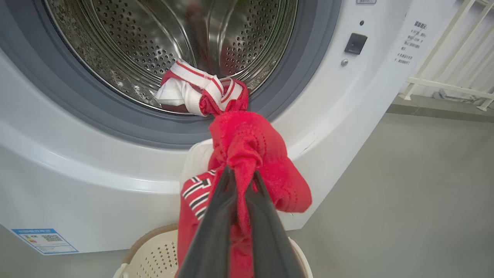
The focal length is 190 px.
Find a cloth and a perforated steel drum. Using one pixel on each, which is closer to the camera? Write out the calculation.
Cloth: at (213, 95), depth ≈ 25.4 cm
Perforated steel drum: at (127, 37), depth ≈ 47.4 cm
Compare the depths: 25.4 < 47.4
Answer: cloth
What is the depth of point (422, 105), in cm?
135.8
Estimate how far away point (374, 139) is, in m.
1.025
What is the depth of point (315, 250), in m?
0.503
